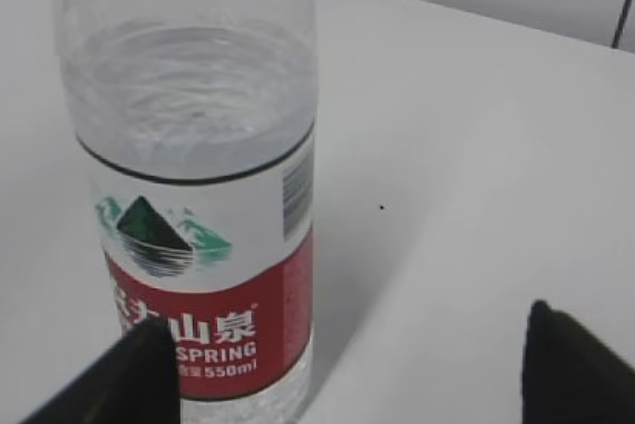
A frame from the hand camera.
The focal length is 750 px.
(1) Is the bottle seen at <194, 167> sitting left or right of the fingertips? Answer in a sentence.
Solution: The bottle seen at <194, 167> lies to the gripper's left.
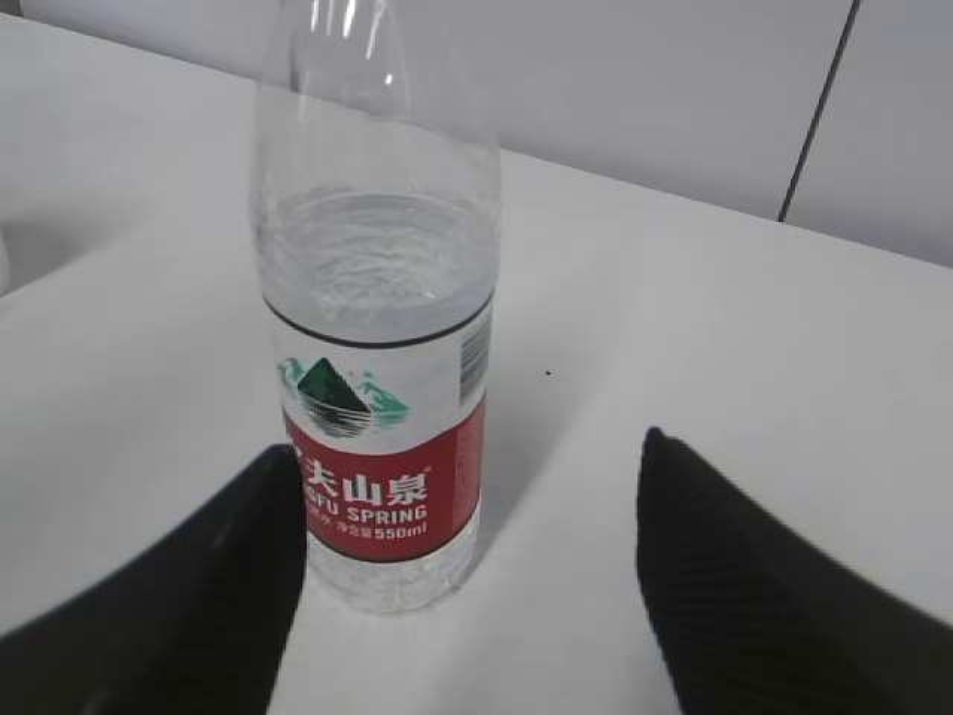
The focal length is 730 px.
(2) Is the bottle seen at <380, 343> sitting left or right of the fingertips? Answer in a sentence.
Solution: The bottle seen at <380, 343> lies to the gripper's left.
